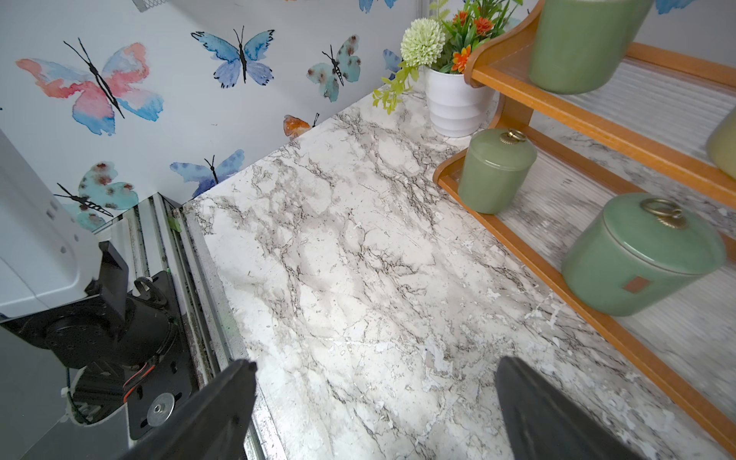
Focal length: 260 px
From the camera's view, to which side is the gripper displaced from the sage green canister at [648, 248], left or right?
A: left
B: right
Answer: A
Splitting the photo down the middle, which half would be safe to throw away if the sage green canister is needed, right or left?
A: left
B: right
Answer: A
